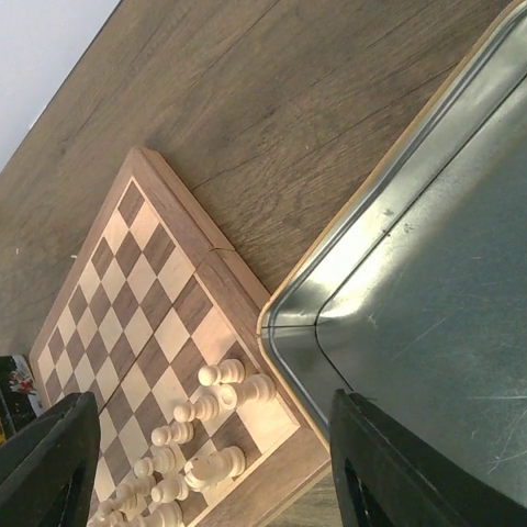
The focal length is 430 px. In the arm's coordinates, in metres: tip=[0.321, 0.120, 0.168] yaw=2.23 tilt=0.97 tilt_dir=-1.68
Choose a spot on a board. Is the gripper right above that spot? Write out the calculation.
Board: at (158, 301)
Spot straight below the gripper: (453, 376)
Error right in the picture ~ -0.192 m
Error up in the picture ~ 0.045 m
Picture right, in the arm's axes = (cos(yaw), sin(yaw)) = (cos(2.23), sin(2.23)) = (-0.612, 0.790)
Picture up, in the arm's axes = (-sin(yaw), cos(yaw)) = (-0.790, -0.612)
Move = error right * picture right + error up * picture up = -0.192 * (-0.612, 0.790) + 0.045 * (-0.790, -0.612) = (0.082, -0.179) m
New position = tip + move = (0.321, 0.120) + (0.082, -0.179) = (0.403, -0.059) m
Distance to move = sqrt(0.082**2 + (-0.179)**2) = 0.197 m
Lined up (within 0.02 m)? 0.197 >= 0.02, so no
